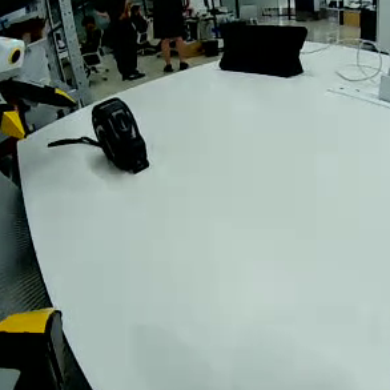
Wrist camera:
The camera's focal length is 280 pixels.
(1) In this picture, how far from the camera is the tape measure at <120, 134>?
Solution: 34.7 cm
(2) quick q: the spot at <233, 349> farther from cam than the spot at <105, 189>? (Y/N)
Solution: N
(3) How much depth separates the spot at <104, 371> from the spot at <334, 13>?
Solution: 447.8 cm
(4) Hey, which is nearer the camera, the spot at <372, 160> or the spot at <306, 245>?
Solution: the spot at <306, 245>
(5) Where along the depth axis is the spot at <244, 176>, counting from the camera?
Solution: 31.9 cm
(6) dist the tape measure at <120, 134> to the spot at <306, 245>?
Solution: 25.6 cm
